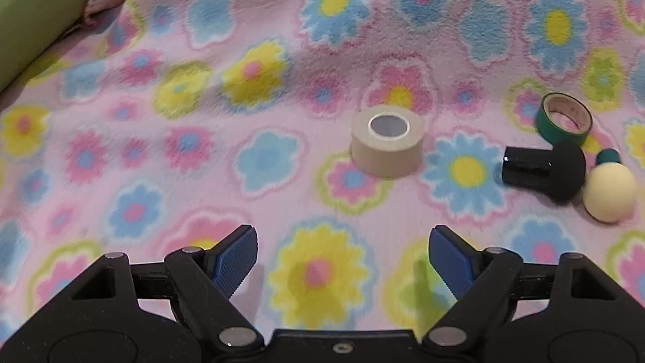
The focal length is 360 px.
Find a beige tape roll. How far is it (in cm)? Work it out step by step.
Position in the image: (387, 148)
Opposite edges: (351, 139), (422, 144)
Apparent size = √((422 - 351)² + (144 - 139)²) = 71 px
Physical size ≈ 4.5 cm
Depth = focal length · physical size / apparent size = 360 · 4.5 / 71 = 22.8 cm
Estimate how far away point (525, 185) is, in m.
0.207
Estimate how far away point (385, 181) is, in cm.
22.6
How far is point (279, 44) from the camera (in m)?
0.269
